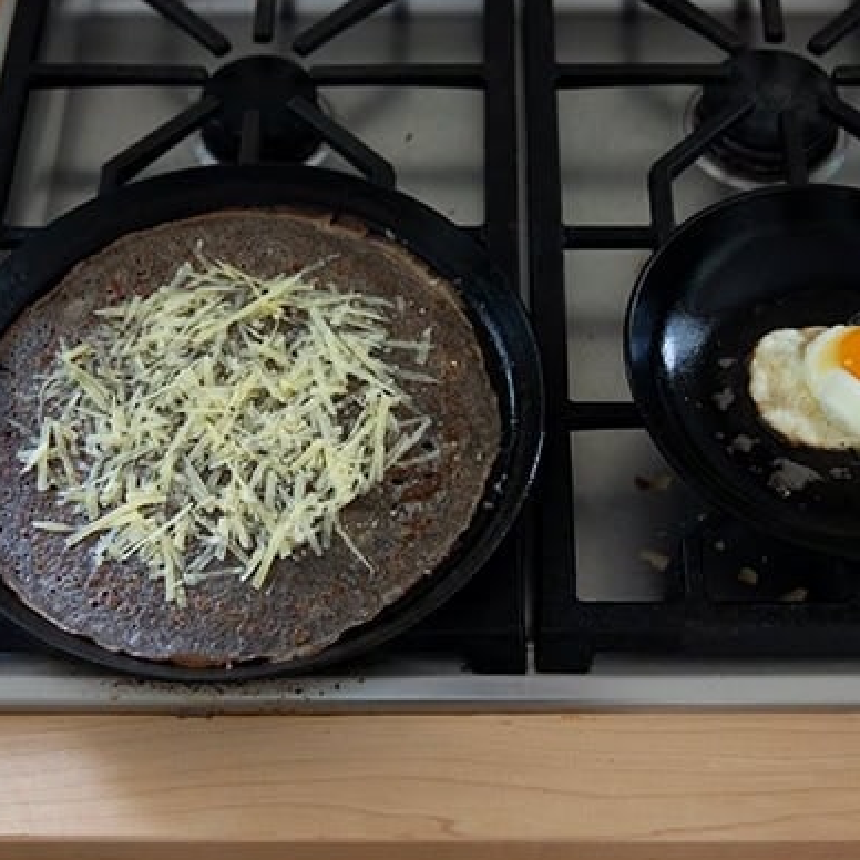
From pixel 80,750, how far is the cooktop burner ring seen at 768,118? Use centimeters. 45.0
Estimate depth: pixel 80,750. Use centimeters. 89.8
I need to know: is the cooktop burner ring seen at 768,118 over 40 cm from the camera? Yep
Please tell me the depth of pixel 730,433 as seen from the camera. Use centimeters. 96.9
